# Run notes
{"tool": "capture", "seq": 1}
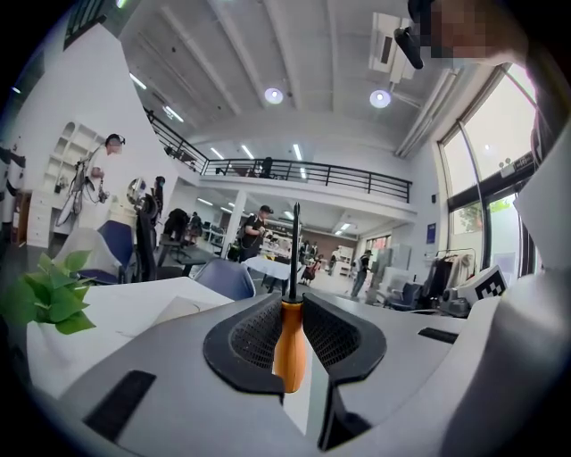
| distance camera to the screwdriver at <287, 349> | 9 cm |
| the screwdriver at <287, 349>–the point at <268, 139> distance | 608 cm |
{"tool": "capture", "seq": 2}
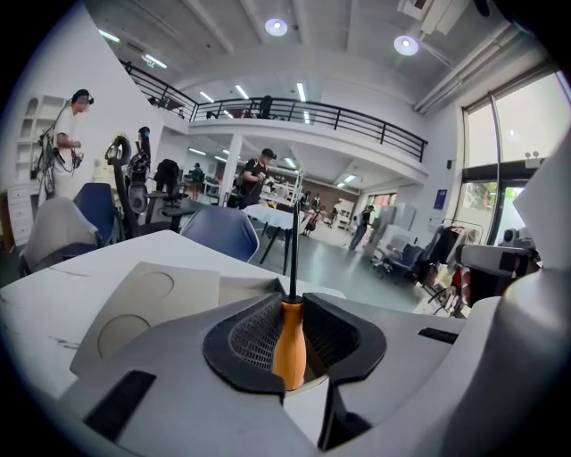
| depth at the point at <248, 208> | 145 cm |
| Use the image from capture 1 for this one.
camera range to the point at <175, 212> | 233 cm |
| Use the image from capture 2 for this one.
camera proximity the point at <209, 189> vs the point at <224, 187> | the point at <224, 187> |
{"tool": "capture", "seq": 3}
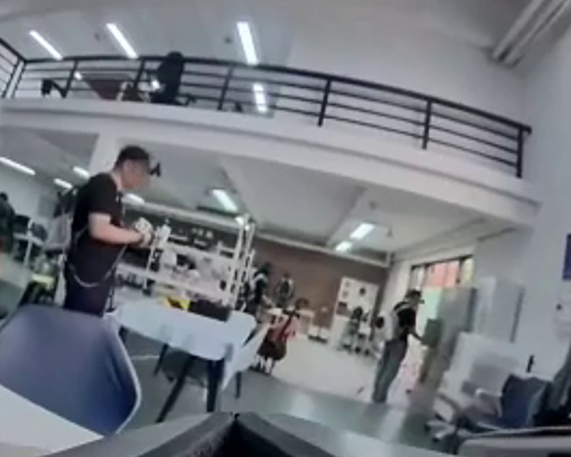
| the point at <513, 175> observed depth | 370 cm |
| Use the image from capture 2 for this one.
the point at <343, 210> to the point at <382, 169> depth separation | 169 cm |
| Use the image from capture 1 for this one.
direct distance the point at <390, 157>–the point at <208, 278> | 540 cm |
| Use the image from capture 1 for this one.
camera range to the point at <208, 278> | 81 cm |
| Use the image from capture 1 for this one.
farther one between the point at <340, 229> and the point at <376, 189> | the point at <340, 229> |
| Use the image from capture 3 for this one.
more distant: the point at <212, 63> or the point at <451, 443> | the point at <212, 63> |
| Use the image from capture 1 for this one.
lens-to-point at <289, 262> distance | 202 cm |
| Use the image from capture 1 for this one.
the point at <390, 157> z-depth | 349 cm |
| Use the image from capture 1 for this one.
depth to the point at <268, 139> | 487 cm |
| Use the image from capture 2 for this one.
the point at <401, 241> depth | 264 cm |
